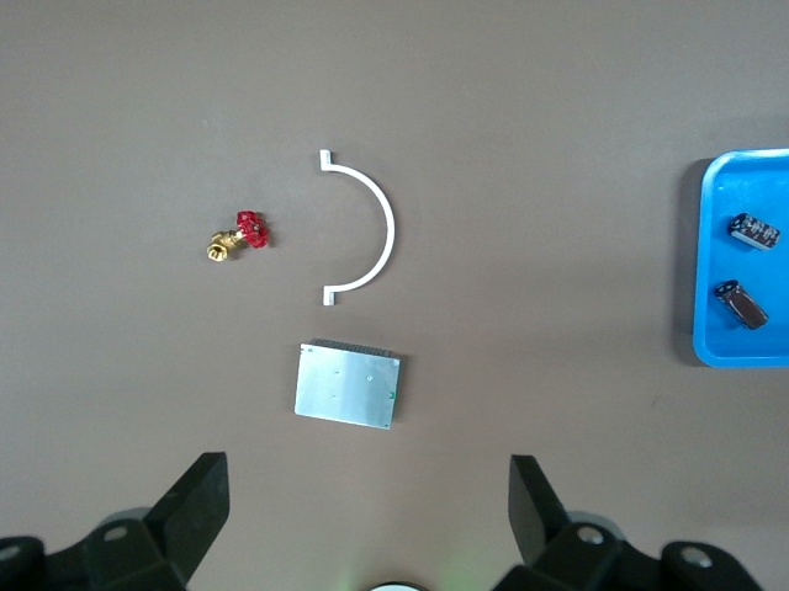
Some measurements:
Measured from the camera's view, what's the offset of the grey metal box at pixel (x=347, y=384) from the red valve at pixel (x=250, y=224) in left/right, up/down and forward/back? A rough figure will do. Right 12 centimeters, down 20 centimeters, forward 3 centimeters.
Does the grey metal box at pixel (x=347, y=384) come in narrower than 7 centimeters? No.
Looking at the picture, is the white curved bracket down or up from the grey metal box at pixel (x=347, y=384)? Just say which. Up.
